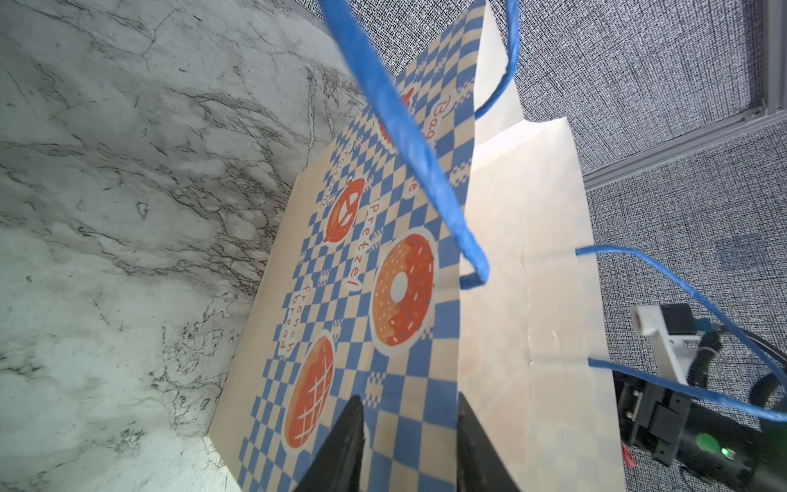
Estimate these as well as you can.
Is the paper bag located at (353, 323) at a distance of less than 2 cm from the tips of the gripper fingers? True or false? False.
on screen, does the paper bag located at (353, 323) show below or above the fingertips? Above.
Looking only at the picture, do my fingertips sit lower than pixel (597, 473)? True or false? False.
